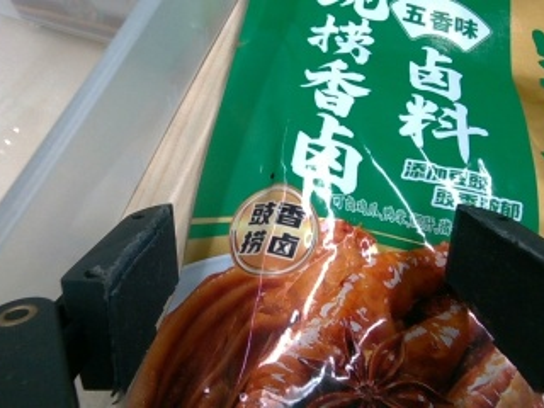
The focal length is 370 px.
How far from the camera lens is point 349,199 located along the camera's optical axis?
102mm

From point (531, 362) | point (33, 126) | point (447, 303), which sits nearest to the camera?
point (531, 362)

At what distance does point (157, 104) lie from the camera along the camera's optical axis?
10.7cm

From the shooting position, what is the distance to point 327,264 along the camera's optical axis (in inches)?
3.70

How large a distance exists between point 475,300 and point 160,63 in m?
0.095

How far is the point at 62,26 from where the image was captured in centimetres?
13.8

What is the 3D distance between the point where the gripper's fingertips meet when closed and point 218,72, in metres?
0.071

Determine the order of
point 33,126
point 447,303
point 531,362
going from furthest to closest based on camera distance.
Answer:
point 33,126
point 447,303
point 531,362

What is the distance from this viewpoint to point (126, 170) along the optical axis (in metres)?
0.104

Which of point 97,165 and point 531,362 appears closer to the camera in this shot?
point 531,362

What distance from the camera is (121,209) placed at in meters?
0.110

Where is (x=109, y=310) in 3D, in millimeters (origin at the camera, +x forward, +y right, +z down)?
(58, -25, 16)

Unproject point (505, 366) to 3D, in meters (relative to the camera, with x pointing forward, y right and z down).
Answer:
(0.078, 0.050, 0.035)

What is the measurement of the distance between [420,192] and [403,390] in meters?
0.051

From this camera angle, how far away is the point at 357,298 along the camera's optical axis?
0.296 ft

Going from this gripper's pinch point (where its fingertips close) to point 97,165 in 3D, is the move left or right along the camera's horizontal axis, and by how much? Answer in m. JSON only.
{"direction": "left", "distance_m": 0.052}

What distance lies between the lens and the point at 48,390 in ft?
0.136

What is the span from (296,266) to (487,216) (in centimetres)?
4.5

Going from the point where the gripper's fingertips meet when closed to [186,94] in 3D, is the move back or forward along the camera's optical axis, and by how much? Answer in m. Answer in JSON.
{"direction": "forward", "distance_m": 0.019}

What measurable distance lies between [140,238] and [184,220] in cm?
4.4

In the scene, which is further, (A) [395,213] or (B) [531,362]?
(A) [395,213]

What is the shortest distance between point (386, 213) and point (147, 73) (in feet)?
0.237

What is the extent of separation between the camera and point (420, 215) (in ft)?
0.331

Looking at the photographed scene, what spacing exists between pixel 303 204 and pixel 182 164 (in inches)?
1.79

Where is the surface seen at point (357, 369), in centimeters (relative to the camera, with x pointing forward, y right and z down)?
(8.5, 2.0, 3.9)

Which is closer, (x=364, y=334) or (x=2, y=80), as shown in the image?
(x=364, y=334)

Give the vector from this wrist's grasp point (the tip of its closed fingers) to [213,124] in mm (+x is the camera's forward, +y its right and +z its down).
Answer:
(15, -33, -35)
